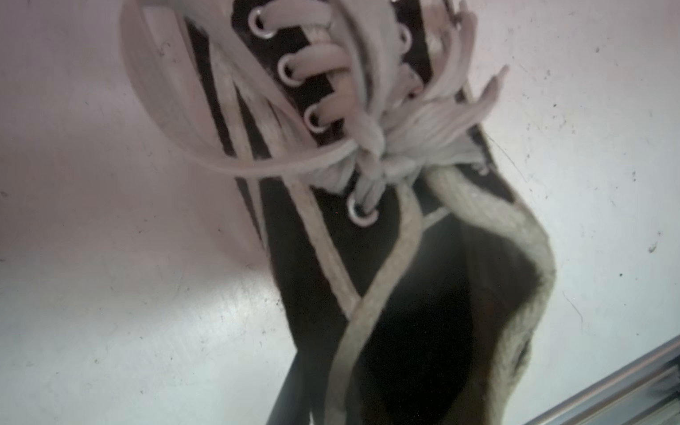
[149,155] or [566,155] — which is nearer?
[149,155]

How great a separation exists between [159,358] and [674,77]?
0.32 m

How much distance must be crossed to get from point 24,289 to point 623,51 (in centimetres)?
31.5

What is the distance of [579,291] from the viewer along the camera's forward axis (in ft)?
0.66

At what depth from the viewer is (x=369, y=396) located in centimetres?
7.6

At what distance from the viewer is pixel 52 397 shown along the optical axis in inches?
4.95

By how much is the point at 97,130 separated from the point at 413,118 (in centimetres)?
12.0

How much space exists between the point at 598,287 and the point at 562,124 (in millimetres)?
106

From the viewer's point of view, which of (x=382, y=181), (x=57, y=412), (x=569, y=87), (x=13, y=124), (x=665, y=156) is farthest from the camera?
(x=665, y=156)

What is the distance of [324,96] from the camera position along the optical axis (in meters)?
0.08

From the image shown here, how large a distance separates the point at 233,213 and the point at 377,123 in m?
0.09

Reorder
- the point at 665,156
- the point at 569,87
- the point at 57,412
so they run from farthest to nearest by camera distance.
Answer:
1. the point at 665,156
2. the point at 569,87
3. the point at 57,412

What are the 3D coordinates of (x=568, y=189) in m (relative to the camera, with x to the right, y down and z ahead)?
(0.133, -0.013, 0.182)

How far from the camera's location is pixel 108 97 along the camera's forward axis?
109mm

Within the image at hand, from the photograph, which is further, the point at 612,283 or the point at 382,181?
the point at 612,283

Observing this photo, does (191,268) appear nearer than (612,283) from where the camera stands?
Yes

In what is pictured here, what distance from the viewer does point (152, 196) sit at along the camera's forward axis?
121 mm

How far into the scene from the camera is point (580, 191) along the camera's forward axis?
18.5 cm

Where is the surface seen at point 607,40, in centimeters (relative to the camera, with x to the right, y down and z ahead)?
(14.7, -8.9, 16.9)

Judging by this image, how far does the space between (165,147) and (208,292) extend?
0.06 meters

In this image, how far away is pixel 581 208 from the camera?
0.616ft

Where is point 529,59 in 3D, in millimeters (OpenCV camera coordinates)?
(98, -75, 158)

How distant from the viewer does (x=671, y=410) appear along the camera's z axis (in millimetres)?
250
